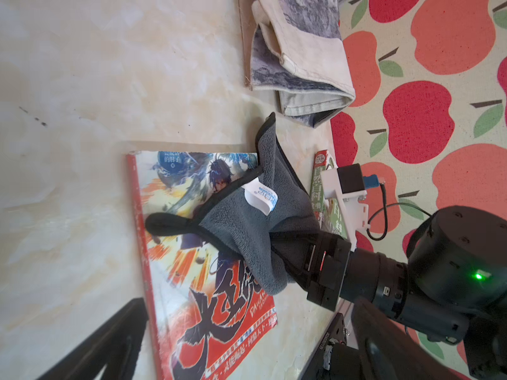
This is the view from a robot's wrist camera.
By how much should the gripper move forward to bring its tips level with the white label at pixel (261, 197) in cm? Just the number. -> 14.9
Looking at the image, does the white label at pixel (261, 197) sit to the right of the end effector? Yes or no? -> yes
